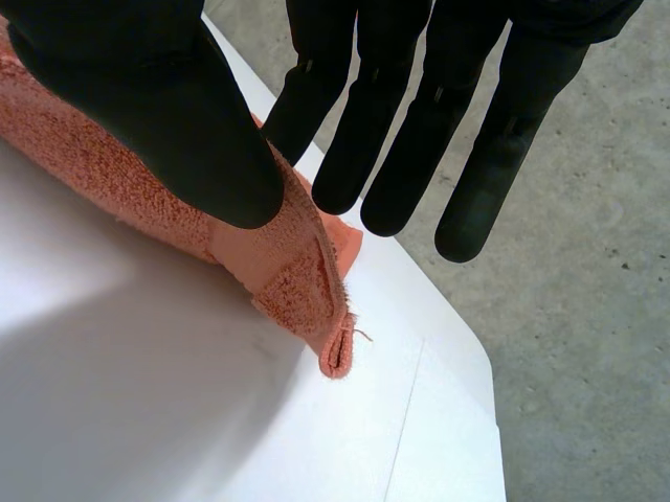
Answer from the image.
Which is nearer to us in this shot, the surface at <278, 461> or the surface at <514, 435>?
The surface at <278, 461>

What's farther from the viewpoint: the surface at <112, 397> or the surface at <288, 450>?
The surface at <288, 450>

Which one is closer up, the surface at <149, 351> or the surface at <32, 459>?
The surface at <32, 459>

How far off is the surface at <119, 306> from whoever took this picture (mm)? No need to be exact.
193 mm

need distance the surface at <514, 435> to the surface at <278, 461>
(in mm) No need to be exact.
550 mm

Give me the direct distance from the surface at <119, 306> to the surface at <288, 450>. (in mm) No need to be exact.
111 mm

